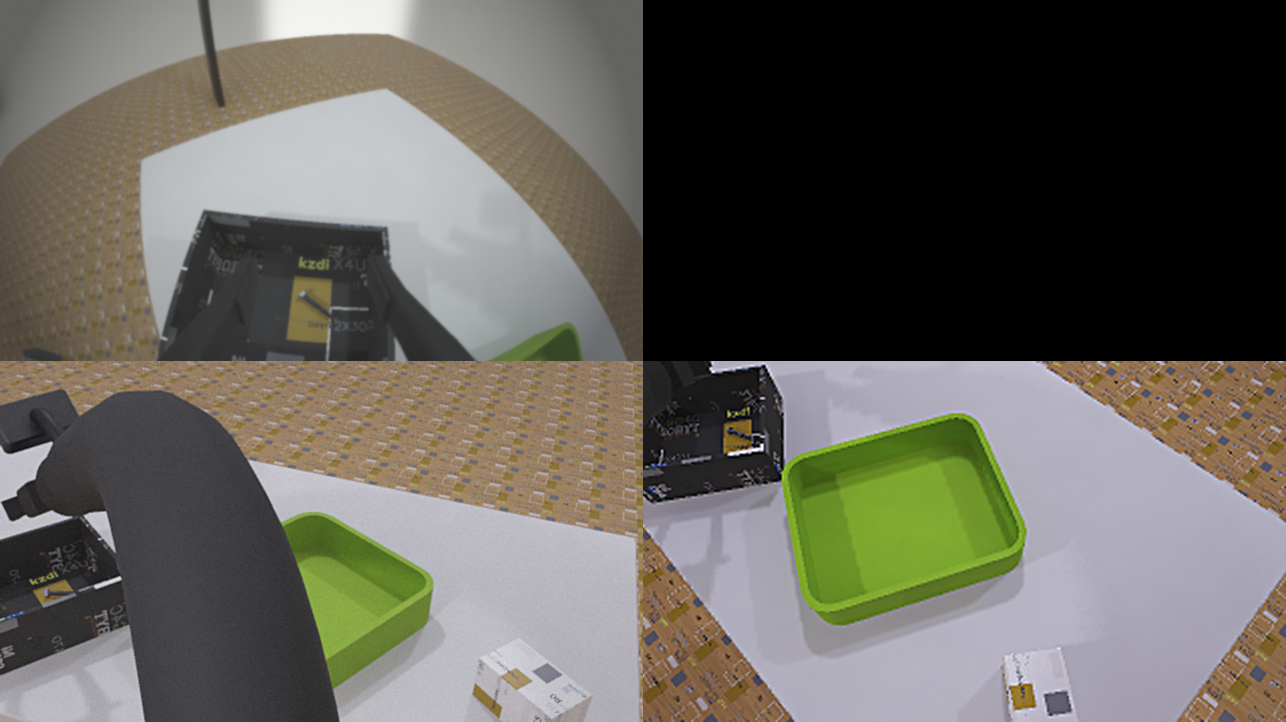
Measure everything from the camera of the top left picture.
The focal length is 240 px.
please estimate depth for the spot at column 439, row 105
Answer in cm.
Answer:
231.3 cm.
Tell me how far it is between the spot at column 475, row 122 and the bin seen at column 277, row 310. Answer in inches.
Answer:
108.5 in.
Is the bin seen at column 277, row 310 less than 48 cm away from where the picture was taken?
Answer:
Yep.
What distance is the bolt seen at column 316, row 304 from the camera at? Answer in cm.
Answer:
19.6 cm.
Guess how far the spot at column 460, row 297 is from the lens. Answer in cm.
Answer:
20.9 cm.
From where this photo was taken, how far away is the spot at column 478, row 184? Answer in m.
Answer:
0.330 m.
